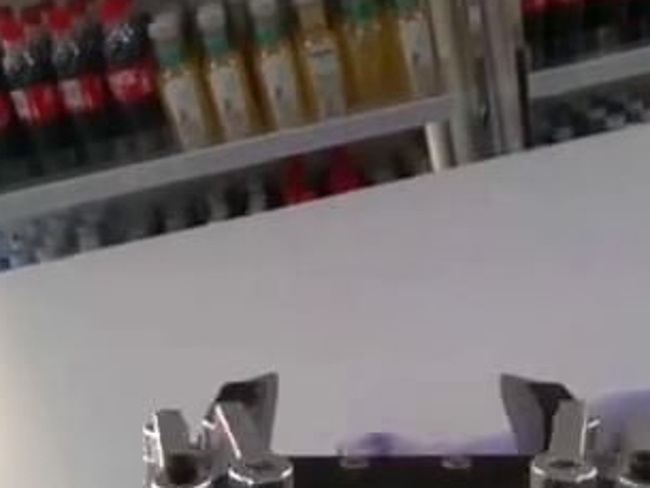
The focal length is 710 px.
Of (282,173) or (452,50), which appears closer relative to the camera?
(452,50)

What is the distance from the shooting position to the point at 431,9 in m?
1.051

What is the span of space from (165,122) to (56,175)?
18.0 cm

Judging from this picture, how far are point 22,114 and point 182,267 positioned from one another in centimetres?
66.6

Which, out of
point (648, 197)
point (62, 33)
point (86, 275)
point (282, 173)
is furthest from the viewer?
point (282, 173)

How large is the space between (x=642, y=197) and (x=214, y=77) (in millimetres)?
728

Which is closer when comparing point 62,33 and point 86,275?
point 86,275

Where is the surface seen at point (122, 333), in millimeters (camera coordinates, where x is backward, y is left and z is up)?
(-432, 123, -54)

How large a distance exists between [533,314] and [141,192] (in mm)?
1055

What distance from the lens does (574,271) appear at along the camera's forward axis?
0.394 meters

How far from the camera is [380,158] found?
4.315ft

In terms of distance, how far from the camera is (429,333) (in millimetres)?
368

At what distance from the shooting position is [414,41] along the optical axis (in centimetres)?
105.6

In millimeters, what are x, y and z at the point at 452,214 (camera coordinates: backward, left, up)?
(-496, -91, 21)

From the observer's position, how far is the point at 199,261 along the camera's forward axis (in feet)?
1.664

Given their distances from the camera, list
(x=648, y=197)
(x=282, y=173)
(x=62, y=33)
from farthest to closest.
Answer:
(x=282, y=173) → (x=62, y=33) → (x=648, y=197)

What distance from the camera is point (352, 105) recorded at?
3.600 ft

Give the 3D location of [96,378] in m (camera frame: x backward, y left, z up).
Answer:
(-0.394, 0.125, -0.074)

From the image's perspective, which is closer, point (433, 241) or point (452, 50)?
point (433, 241)

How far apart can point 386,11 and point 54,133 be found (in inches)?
20.99

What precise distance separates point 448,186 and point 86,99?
26.97 inches

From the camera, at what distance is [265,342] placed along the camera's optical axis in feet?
1.290

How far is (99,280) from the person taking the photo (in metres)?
0.509
